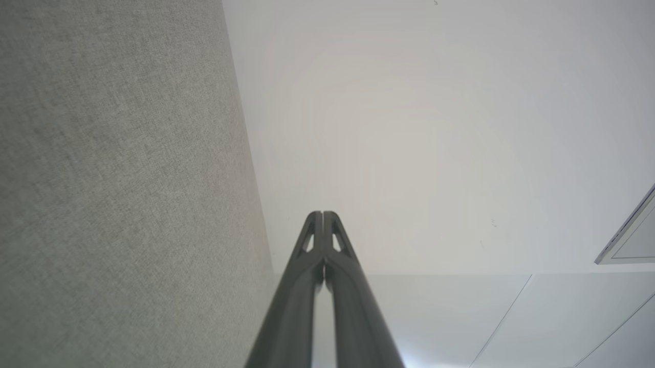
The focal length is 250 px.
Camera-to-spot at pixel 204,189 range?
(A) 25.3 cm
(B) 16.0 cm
(A) 25.3 cm
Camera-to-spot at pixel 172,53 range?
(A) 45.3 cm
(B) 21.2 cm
(B) 21.2 cm
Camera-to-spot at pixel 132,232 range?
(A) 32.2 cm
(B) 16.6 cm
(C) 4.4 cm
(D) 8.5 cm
(B) 16.6 cm
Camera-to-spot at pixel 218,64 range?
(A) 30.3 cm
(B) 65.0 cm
(A) 30.3 cm
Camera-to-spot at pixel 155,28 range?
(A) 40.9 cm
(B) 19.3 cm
(B) 19.3 cm
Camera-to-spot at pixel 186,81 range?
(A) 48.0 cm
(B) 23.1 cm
(B) 23.1 cm
